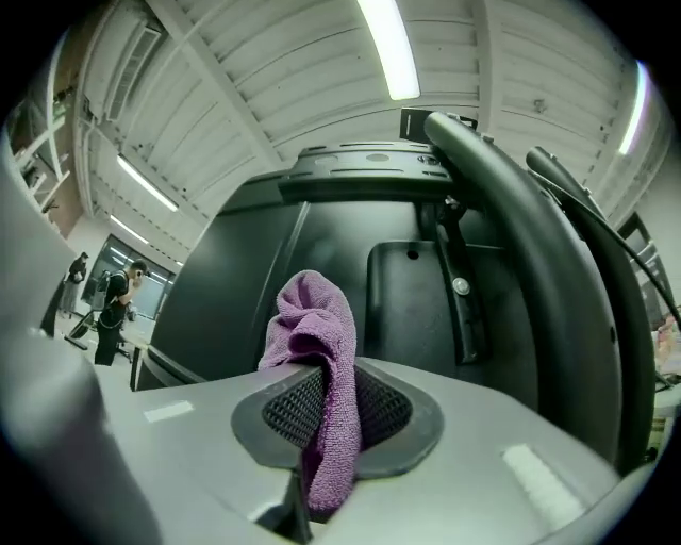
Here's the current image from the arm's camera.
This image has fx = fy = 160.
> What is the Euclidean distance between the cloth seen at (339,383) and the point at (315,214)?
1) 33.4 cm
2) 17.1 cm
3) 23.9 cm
3
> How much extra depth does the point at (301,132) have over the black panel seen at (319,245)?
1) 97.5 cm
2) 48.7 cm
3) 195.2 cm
1
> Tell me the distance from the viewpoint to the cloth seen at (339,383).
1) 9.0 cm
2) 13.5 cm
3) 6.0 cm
1
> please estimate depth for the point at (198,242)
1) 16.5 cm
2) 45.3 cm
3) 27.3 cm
3
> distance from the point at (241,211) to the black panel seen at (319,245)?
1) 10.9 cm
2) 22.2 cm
2
